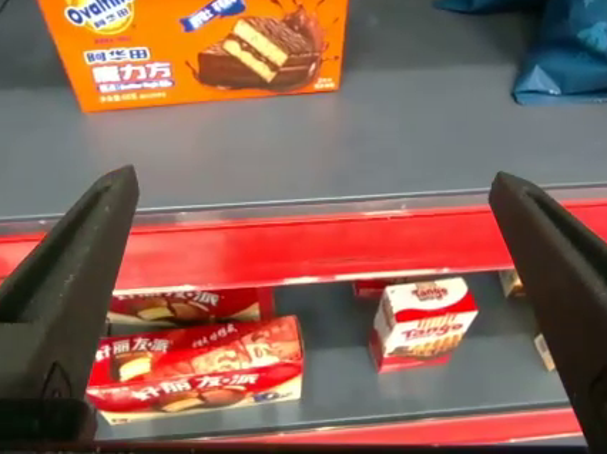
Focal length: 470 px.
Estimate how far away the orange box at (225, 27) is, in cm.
27.7
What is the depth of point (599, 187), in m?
0.266
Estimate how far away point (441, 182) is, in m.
0.269
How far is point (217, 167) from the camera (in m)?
0.276
